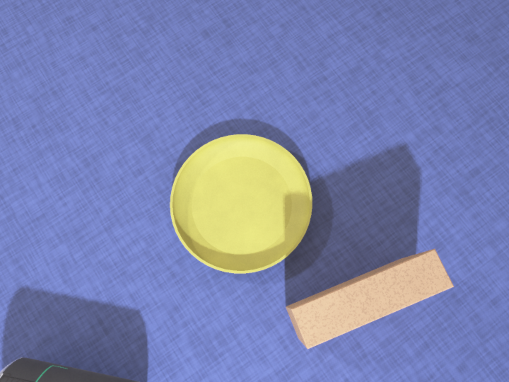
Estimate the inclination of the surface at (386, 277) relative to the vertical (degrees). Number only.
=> 90
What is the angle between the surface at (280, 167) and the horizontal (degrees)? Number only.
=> 22
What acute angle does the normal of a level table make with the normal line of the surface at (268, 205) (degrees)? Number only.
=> 0
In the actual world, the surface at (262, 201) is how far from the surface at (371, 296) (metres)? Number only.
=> 0.149
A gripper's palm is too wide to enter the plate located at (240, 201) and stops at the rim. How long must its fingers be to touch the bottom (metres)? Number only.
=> 0.014
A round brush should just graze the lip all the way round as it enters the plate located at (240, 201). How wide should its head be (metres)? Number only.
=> 0.131
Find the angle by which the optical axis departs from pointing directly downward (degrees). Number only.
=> 14
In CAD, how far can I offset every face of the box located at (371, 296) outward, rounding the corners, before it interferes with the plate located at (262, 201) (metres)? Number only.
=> 0.038
